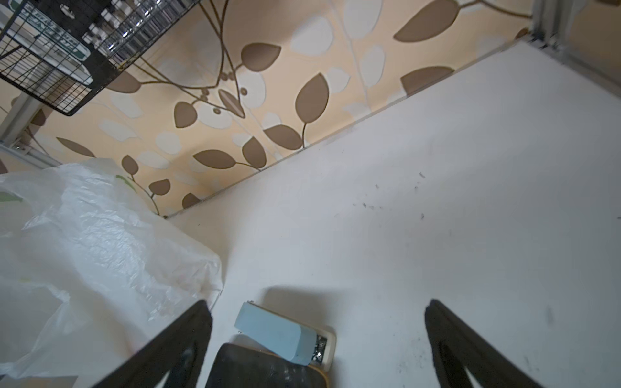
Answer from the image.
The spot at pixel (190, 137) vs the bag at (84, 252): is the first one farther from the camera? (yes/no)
Yes
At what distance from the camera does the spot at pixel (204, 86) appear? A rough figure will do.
48 centimeters or so.
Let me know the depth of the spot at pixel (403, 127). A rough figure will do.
It's 42 centimeters away.
